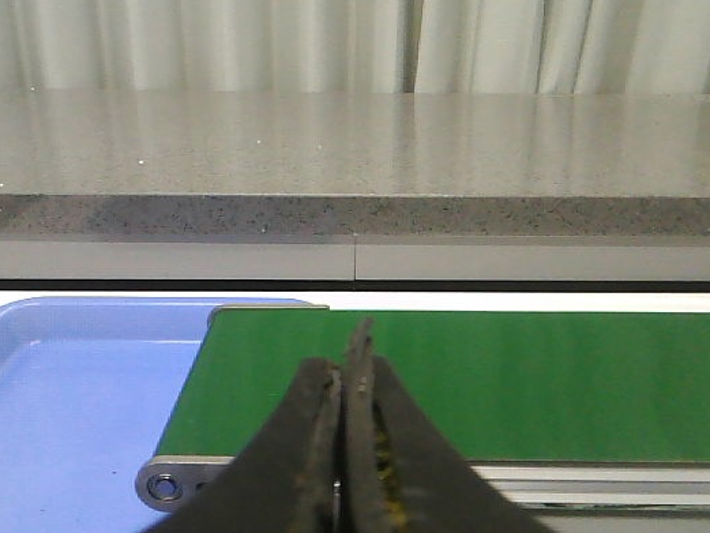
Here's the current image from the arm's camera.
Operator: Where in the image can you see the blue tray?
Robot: <33, 416>
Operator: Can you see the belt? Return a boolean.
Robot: true
